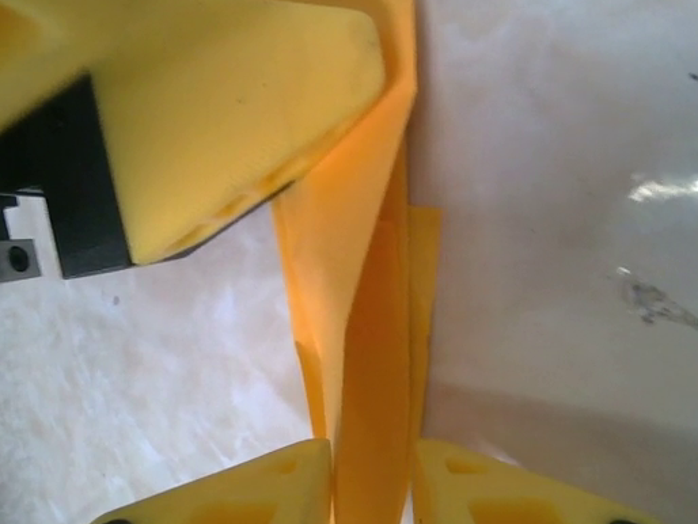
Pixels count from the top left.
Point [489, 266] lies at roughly 9.6 cm from the camera.
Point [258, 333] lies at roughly 14.3 cm from the camera.
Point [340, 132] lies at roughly 10.2 cm from the camera.
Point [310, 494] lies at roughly 7.1 cm from the camera.
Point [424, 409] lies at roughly 10.9 cm from the camera.
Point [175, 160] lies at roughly 10.0 cm from the camera.
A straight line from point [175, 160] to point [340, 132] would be 3.1 cm long.
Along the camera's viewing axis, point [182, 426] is 17.6 cm out.
